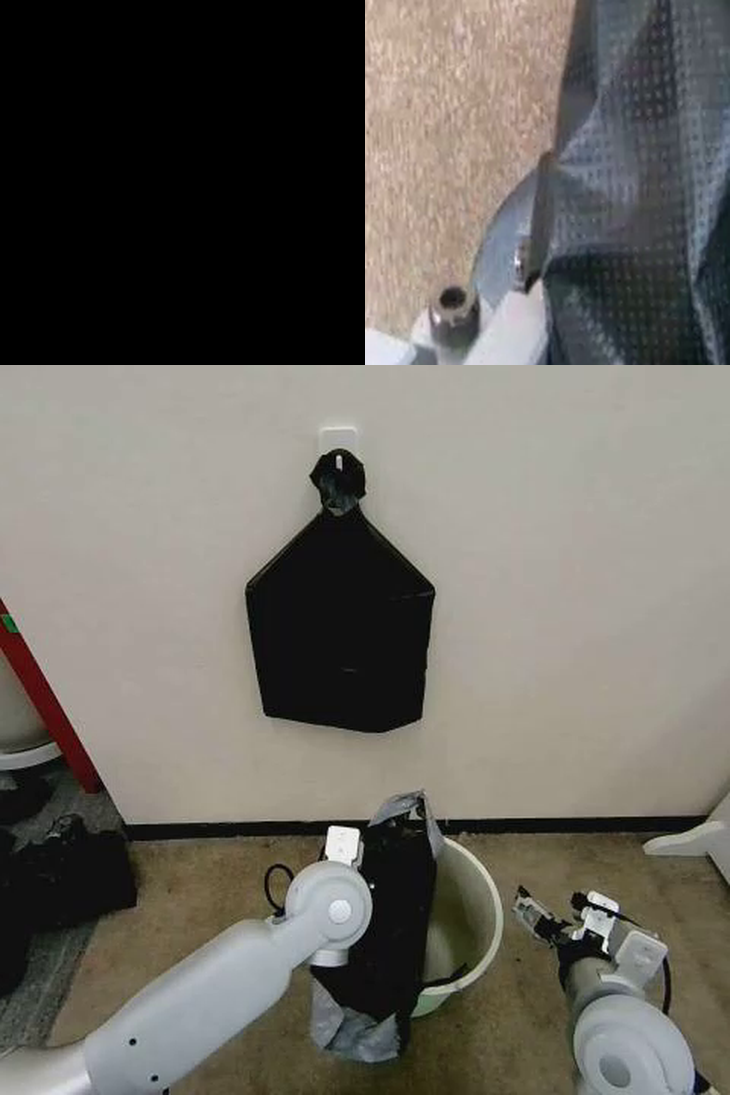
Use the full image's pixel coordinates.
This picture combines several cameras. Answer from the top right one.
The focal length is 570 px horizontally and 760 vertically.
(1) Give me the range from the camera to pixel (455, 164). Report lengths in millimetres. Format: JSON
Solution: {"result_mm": 344}
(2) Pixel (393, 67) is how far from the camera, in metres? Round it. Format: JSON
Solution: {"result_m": 0.35}
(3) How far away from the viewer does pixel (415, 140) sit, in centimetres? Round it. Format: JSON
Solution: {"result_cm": 35}
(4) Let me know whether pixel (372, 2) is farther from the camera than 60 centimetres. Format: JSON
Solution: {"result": false}
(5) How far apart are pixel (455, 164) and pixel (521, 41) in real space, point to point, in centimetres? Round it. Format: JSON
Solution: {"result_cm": 7}
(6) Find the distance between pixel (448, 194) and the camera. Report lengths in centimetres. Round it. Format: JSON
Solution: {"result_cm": 34}
